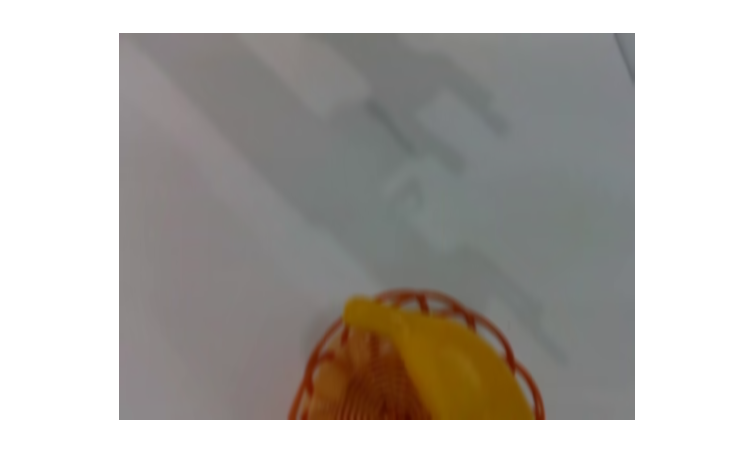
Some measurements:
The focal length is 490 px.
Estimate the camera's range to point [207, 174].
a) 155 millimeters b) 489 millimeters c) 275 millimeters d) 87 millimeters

c

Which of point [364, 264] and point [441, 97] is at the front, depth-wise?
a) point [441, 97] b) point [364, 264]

b

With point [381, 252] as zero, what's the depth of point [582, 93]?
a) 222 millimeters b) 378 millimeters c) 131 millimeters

c

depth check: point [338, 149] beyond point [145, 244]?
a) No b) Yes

b

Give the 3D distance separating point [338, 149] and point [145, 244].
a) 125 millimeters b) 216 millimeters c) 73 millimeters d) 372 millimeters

a

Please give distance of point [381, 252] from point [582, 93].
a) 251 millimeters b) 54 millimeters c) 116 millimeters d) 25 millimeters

a

